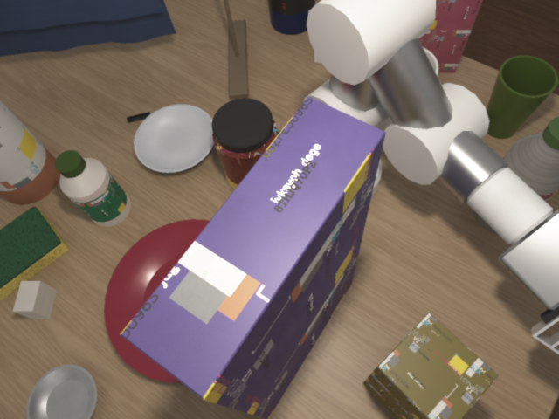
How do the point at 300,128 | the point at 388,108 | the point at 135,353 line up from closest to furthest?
the point at 300,128 → the point at 388,108 → the point at 135,353

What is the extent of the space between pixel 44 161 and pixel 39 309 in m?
0.202

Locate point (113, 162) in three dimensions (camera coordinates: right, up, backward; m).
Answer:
(-0.241, 0.068, -0.650)

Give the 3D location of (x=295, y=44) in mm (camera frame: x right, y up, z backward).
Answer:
(26, 269, -728)

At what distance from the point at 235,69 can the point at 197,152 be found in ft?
0.508

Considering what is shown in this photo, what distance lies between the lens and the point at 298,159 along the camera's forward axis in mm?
266

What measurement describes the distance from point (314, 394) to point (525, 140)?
347 millimetres

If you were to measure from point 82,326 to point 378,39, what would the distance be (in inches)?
18.24

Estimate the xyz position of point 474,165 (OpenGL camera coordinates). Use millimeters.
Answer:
(177, 40, -407)

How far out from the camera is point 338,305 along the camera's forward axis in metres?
0.529

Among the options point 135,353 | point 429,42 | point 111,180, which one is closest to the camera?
point 135,353

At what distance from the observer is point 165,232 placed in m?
0.576

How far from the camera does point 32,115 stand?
702 mm

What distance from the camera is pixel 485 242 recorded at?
553 mm

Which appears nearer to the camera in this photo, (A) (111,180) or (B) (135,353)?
(B) (135,353)

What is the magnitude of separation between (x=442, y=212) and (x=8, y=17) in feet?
2.105

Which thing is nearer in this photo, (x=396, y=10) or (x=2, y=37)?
(x=396, y=10)

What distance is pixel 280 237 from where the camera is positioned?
0.244 meters

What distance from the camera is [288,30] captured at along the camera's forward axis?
731 mm

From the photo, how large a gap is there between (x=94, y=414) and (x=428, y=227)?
1.475 feet

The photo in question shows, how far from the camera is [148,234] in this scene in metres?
0.574

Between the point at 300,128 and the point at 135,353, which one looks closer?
the point at 300,128

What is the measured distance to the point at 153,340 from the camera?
0.736ft
